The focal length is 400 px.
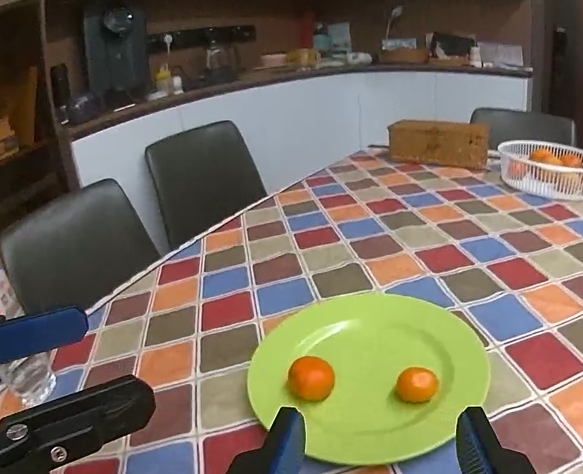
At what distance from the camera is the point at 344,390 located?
1.105ft

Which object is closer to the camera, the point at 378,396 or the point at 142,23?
the point at 378,396

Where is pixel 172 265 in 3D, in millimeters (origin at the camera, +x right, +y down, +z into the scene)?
(-200, 41, 652)

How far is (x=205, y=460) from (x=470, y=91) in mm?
1957

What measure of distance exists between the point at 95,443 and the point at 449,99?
2.070m

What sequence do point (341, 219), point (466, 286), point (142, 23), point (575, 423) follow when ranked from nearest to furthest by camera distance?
point (575, 423)
point (466, 286)
point (341, 219)
point (142, 23)

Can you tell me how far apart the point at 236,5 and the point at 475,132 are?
1.521 metres

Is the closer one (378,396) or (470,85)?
(378,396)

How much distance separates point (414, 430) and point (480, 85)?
188.4cm

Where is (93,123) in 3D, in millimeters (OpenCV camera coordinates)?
(-559, -330, 1000)

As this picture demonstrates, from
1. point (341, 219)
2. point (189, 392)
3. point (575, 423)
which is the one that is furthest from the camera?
point (341, 219)

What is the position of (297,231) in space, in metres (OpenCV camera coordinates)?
(0.010, -0.010, 0.687)

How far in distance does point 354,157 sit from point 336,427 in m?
0.927

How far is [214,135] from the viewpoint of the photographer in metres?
1.286

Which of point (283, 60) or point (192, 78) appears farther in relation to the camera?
point (283, 60)

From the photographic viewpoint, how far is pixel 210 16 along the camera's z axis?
1718 mm

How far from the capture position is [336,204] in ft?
2.562

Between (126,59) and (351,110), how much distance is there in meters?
1.173

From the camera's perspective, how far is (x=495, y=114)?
118.5 cm

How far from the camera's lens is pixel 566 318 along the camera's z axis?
370mm

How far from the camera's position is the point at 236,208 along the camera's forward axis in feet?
4.255

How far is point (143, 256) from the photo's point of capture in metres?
0.979

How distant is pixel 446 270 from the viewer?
0.503m
